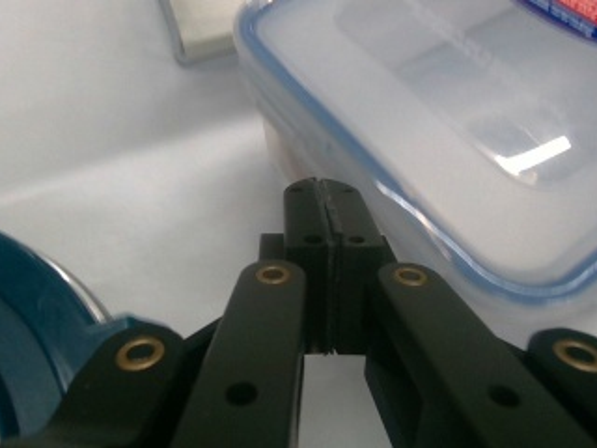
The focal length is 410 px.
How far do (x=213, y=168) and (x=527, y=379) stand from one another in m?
0.15

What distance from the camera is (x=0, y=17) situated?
23.3 centimetres

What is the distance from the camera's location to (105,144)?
0.617 ft

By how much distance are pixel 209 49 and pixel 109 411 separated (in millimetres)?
190

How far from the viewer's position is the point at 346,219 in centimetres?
9.9

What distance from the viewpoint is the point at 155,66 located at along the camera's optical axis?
0.694 ft

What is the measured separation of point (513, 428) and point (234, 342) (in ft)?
0.12

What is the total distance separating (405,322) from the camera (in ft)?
0.22

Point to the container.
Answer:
(476, 122)

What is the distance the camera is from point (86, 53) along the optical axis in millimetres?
218

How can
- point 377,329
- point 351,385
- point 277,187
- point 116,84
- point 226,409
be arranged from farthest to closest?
point 116,84 → point 277,187 → point 351,385 → point 377,329 → point 226,409

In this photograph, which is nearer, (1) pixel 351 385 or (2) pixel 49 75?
(1) pixel 351 385

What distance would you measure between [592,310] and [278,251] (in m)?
0.12

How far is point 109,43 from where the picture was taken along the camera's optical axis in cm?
22.1

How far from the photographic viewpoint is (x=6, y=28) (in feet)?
0.75

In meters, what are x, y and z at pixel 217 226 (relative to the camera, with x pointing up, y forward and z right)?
(-0.001, 0.166, -0.033)

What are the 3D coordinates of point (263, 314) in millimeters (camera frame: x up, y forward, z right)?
(-15, 68, -6)

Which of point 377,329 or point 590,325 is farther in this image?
point 590,325
